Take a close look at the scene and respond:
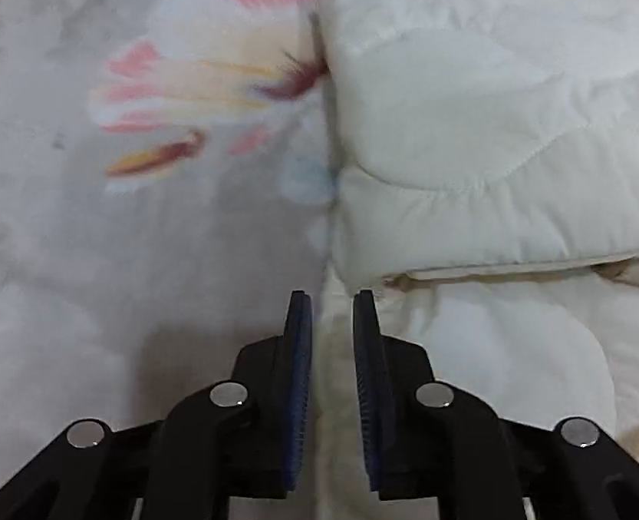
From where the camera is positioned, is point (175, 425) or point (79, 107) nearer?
point (175, 425)

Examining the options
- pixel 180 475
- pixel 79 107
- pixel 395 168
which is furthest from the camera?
pixel 79 107

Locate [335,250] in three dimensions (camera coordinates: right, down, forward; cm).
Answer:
(0.7, -0.4, 19.5)

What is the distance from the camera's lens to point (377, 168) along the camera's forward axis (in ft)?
0.57

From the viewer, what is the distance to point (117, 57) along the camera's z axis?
28.2 centimetres

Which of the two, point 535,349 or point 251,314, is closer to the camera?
point 535,349

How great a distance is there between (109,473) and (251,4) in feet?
1.02

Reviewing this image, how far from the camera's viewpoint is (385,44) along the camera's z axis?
0.20 m

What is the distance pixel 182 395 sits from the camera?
0.557 feet

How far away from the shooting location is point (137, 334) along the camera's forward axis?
185mm

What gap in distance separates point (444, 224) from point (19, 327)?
0.19 metres

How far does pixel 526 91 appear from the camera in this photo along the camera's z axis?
0.17 m

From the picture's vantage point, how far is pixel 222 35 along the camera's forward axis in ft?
0.93

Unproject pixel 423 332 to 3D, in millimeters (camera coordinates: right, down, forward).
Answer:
(34, 24, 154)

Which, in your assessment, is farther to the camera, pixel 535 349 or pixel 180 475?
pixel 535 349

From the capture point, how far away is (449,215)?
0.521 feet

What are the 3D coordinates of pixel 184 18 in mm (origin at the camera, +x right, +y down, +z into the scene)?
(-97, -167, 292)

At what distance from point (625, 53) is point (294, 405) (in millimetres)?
210

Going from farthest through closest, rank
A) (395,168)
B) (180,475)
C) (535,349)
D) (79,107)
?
(79,107) > (395,168) > (535,349) > (180,475)

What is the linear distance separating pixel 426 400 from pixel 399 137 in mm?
120

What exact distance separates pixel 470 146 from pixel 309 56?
0.15 metres

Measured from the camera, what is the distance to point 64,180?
23.2 centimetres

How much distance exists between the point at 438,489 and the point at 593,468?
0.03 m
